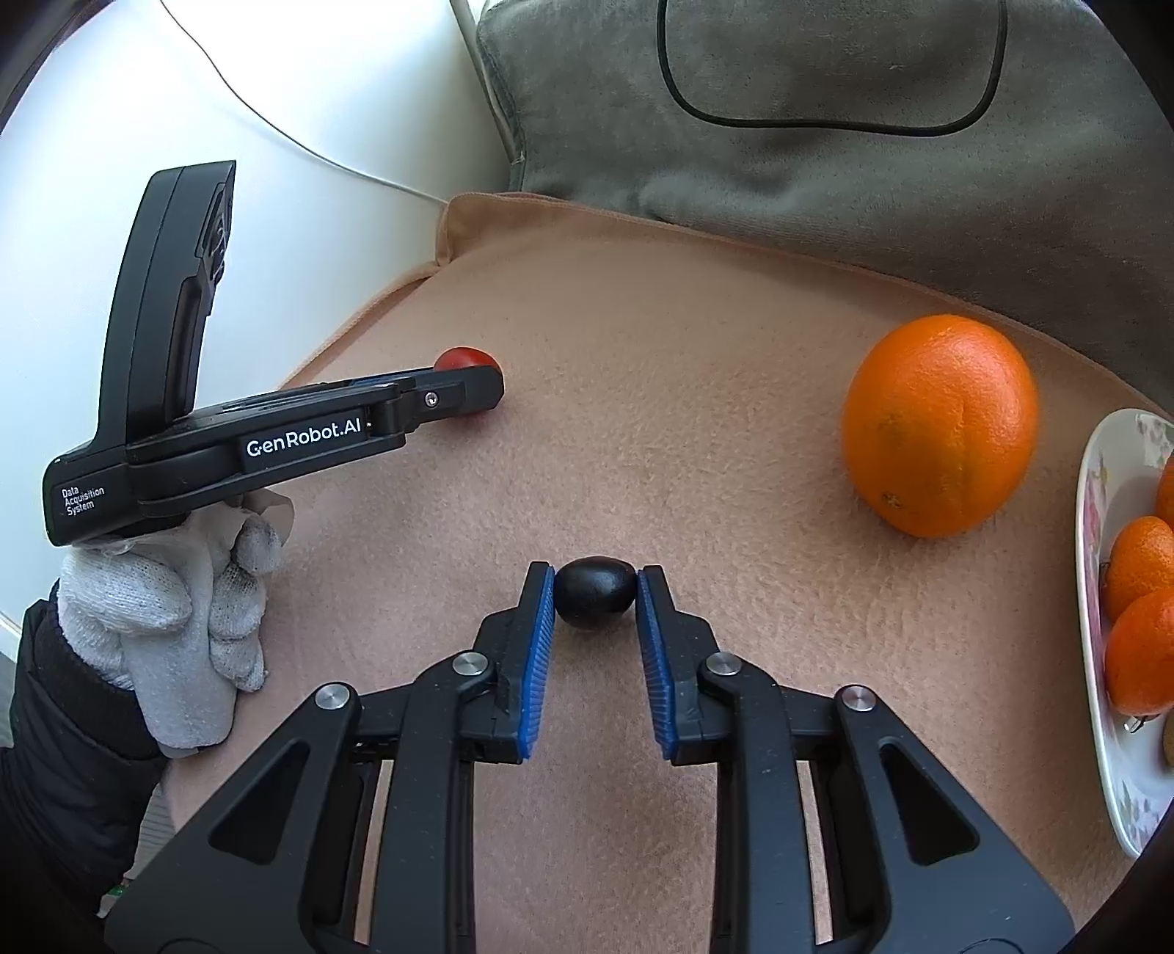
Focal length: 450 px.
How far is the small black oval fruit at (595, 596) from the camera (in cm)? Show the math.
Real size ≈ 2.0 cm
Edges: (595, 556), (595, 628)
Size in the image = 628 - 556 = 72 px
Distance from the camera = focal length · real size / size in the image = 450 · 2.0 / 72 = 12.5 cm
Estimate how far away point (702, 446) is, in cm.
16.2
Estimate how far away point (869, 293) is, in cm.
18.1
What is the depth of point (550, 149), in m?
0.28
